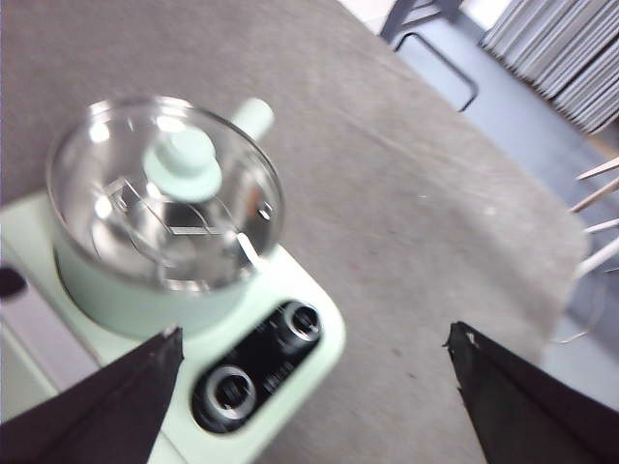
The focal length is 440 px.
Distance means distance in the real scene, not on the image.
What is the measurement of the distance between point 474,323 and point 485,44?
9.772 ft

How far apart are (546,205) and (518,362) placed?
770mm

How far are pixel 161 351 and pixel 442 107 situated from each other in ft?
2.600

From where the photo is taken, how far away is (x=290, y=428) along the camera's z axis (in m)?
0.391

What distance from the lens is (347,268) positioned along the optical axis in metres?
0.516

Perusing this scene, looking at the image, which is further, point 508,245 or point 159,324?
point 508,245

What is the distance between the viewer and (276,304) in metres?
0.385

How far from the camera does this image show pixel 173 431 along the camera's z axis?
30.0 cm

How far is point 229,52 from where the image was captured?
638 millimetres

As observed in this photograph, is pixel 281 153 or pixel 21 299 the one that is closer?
pixel 21 299

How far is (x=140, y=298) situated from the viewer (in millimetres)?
272

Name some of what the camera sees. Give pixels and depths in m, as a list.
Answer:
- steamer (126, 290): 0.266 m

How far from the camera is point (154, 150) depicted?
11.23 inches

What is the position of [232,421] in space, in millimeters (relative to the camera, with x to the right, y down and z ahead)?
(-59, 134, 312)

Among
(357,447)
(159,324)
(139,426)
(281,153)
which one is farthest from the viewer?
(281,153)

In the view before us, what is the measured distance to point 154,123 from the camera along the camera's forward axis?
33.1 centimetres

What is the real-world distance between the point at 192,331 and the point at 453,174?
516 mm

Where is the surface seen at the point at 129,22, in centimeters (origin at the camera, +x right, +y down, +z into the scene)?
(-24.8, -27.8, 58.4)
